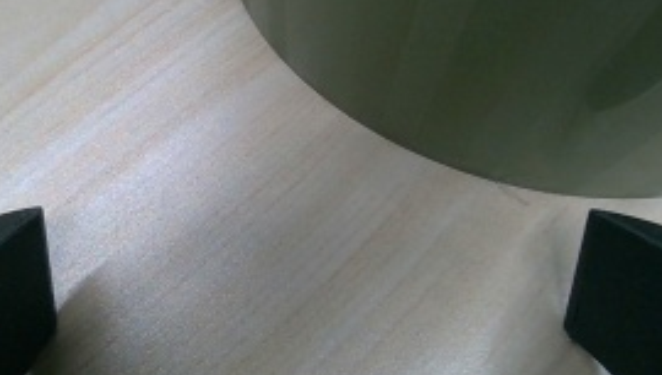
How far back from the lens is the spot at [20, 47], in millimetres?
approx. 117 mm
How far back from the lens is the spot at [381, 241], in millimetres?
approx. 105 mm
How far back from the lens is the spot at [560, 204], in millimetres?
approx. 113 mm
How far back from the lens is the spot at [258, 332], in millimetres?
approx. 95 mm
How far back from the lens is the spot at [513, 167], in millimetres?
approx. 107 mm
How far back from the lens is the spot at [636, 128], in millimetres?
approx. 89 mm
